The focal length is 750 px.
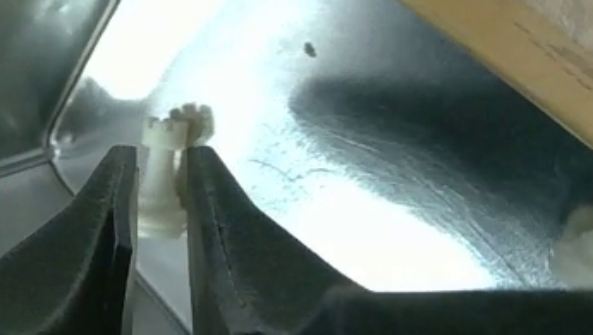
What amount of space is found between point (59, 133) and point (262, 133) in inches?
2.56

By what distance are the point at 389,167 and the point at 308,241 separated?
1.07 inches

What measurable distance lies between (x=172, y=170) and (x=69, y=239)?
46mm

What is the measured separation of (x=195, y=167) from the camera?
0.431ft

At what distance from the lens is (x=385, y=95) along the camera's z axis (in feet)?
0.52

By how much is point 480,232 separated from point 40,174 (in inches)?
4.52

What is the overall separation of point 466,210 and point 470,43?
66 millimetres

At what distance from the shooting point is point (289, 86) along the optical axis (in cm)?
16.7

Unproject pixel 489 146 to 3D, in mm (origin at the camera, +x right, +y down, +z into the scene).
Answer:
(36, -4, 151)

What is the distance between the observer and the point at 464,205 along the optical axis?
0.16 m

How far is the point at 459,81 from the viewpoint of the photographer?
15.0 cm

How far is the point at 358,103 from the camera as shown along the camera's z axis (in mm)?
161

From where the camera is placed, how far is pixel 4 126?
182 mm

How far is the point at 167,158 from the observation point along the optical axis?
0.454 feet

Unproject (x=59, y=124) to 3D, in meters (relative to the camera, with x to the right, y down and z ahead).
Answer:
(-0.066, -0.012, 0.202)

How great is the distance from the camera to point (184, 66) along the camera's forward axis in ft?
0.59

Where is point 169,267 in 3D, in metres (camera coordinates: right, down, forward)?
(-0.033, 0.026, 0.194)

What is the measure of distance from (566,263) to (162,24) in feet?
0.33
